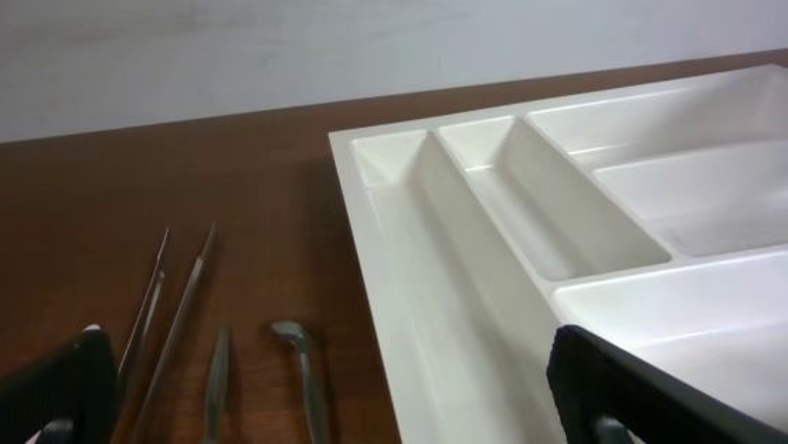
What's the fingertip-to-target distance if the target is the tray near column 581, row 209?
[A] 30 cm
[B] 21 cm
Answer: A
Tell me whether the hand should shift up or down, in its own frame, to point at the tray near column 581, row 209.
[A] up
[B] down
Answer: B
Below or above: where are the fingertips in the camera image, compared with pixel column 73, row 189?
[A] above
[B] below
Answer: B
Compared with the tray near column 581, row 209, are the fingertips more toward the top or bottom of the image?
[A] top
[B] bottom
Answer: B
